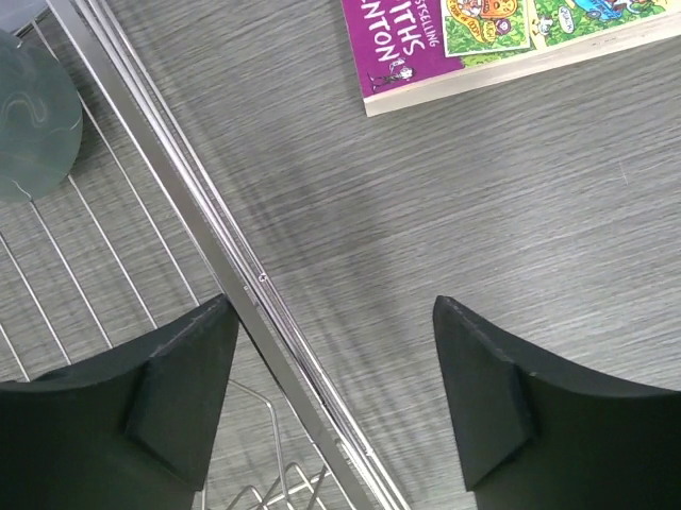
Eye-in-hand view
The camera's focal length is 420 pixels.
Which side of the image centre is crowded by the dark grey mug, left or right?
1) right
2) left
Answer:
2) left
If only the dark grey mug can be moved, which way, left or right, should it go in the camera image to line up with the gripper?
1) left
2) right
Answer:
2) right
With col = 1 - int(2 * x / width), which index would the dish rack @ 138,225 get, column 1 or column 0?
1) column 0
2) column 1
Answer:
2) column 1
